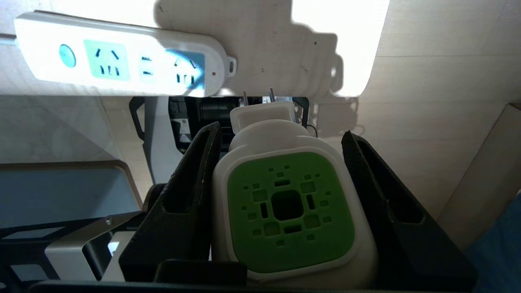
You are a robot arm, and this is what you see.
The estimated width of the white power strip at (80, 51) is 2.3 inches.
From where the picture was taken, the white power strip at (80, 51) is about 8.9 inches away.
